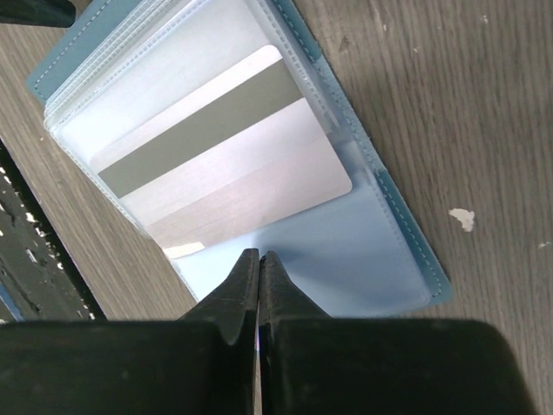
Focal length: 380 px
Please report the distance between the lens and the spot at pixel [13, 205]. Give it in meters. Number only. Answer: 0.193
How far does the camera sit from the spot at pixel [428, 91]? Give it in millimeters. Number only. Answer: 119
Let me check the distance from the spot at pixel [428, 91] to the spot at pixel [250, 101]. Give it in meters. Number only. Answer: 0.056
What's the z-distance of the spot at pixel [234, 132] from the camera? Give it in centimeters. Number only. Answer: 12.2
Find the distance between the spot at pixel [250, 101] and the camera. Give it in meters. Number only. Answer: 0.117
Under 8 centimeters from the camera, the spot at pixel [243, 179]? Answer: no
